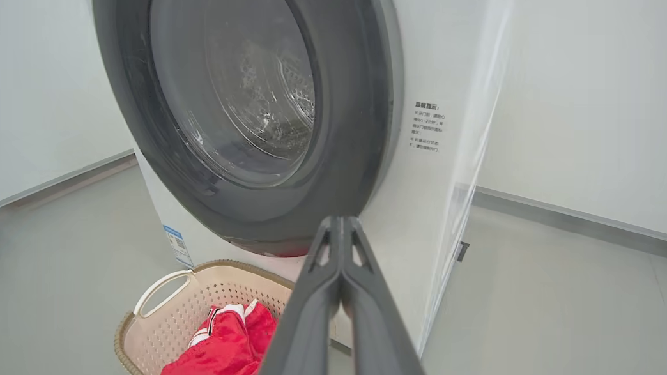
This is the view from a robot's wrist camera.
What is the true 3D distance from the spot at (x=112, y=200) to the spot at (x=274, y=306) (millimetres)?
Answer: Around 942mm.
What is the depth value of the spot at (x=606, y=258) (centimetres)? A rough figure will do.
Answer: Around 78cm.
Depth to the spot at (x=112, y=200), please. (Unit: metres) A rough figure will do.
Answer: Around 1.15m.
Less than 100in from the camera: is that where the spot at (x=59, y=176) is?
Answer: Yep.
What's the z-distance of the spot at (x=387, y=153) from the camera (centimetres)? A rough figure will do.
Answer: Around 34cm.
